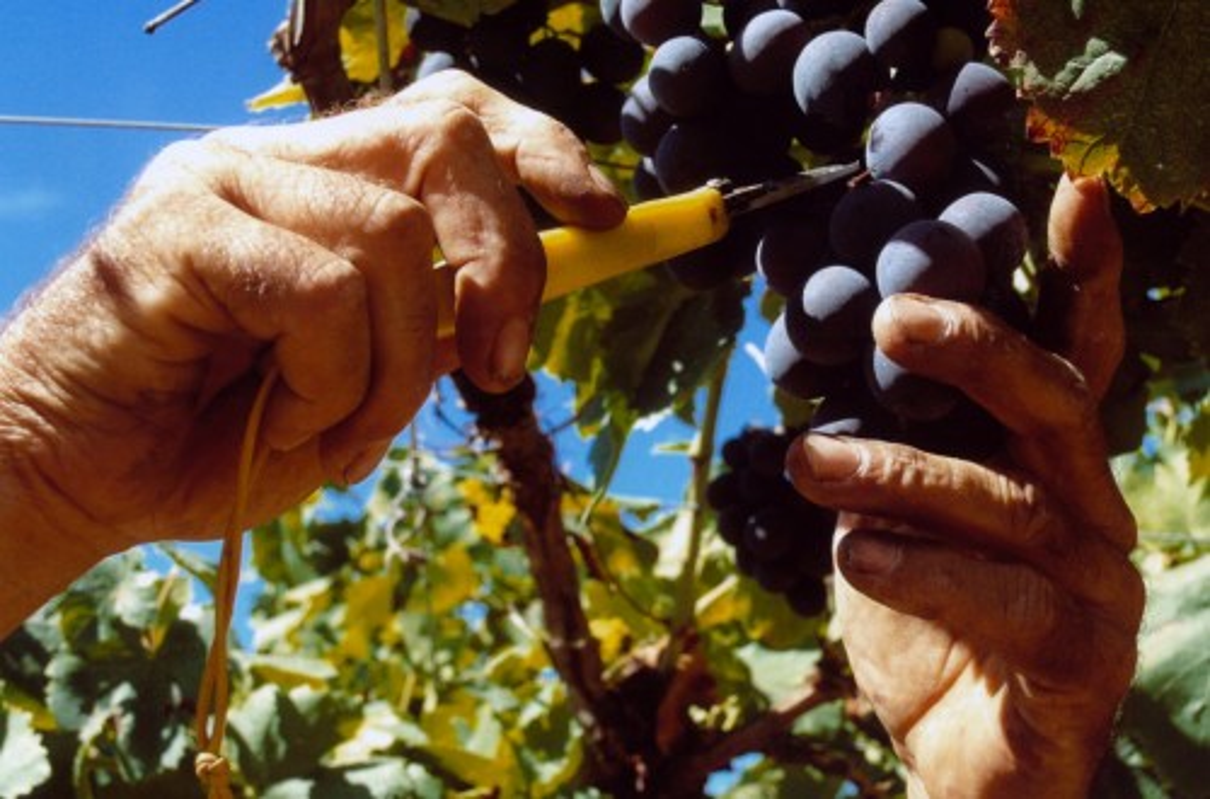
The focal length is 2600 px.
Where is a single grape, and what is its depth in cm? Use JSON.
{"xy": [932, 262], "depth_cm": 56.6}
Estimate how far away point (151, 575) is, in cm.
95.0
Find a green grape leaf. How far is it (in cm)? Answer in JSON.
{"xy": [635, 352], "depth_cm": 77.8}
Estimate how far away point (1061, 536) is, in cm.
59.5
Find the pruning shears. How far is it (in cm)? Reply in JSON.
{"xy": [647, 236], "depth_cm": 56.8}
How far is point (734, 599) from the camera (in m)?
0.981
